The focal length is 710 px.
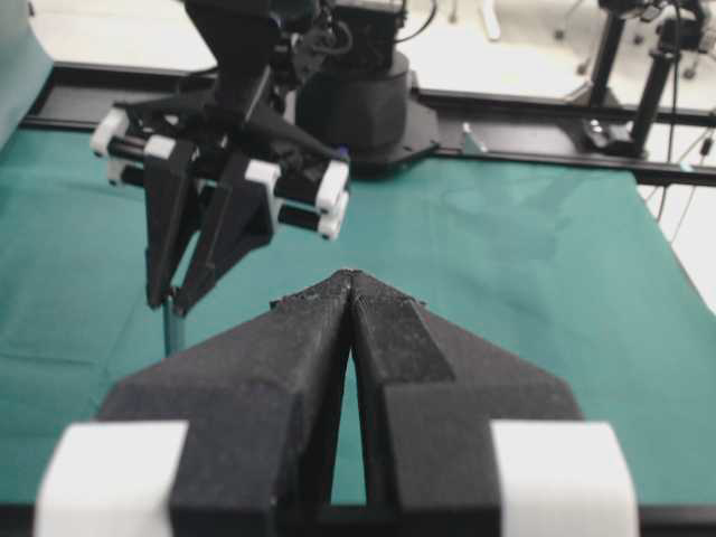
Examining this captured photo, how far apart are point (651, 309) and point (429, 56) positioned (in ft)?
8.90

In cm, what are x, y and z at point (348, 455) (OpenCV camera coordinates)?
(0.2, 12.2, 45.3)

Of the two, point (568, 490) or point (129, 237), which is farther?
point (129, 237)

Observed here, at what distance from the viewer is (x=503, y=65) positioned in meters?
3.11

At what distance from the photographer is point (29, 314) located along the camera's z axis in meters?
0.54

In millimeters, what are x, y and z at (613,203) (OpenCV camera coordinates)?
(282, -64, 746)

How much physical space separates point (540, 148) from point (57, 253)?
0.56 m

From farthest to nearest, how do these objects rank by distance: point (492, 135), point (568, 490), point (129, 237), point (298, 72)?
point (492, 135), point (129, 237), point (298, 72), point (568, 490)

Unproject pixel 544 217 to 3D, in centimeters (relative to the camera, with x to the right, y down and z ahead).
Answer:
(19.9, -4.6, 71.1)

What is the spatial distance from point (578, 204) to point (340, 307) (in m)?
0.69

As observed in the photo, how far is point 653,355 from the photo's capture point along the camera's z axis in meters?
0.56

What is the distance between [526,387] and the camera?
6.0 centimetres

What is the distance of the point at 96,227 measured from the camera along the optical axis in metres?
0.64

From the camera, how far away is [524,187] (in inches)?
29.98

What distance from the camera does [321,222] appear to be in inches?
14.68

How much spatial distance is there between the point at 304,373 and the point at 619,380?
0.51 metres

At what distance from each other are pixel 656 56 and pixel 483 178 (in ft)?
0.91

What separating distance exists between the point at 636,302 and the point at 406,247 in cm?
20.3

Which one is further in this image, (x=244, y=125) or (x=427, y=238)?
(x=427, y=238)

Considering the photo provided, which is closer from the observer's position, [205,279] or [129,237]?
[205,279]

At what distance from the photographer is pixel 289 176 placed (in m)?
0.36

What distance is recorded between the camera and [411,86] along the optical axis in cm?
90.2

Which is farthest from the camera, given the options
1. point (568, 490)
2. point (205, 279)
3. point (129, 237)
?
point (129, 237)
